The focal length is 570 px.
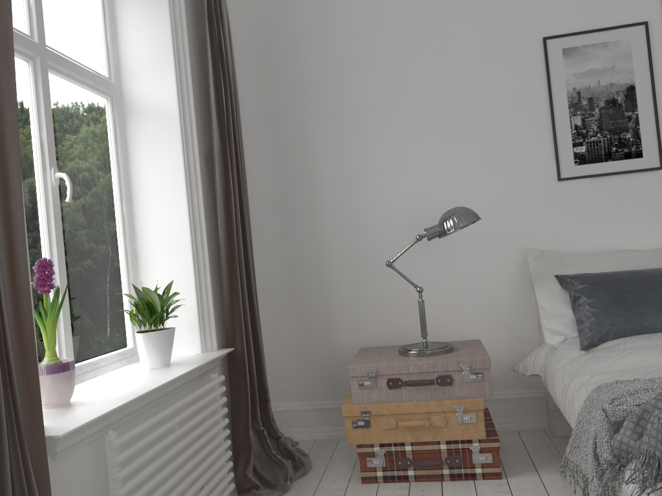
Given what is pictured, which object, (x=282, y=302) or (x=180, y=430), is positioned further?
(x=282, y=302)

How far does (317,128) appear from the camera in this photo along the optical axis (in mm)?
3431

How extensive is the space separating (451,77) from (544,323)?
1.49 meters

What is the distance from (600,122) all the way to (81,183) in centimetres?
267

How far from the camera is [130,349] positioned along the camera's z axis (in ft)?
8.65

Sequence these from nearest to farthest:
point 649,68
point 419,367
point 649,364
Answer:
point 649,364
point 419,367
point 649,68

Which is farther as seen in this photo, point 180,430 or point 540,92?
point 540,92

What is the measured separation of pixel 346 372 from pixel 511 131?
169 cm

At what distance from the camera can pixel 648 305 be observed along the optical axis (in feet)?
8.26

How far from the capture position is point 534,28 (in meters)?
3.22

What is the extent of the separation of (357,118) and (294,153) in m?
0.43

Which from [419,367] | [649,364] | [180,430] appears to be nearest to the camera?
[180,430]

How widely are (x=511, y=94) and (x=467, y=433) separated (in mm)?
1873

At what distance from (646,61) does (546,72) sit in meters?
0.52

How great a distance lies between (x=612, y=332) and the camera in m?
2.50

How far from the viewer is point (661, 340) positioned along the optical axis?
238 centimetres

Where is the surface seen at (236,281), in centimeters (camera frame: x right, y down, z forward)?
(-46, 17, 280)

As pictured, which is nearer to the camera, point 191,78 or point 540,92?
point 191,78

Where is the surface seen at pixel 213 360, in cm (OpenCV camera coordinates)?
(-52, 50, 254)

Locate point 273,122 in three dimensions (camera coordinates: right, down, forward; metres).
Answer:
(-0.35, -0.76, 3.48)

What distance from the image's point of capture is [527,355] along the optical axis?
10.6ft

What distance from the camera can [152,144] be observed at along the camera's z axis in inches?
107

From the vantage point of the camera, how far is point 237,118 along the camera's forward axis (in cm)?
306
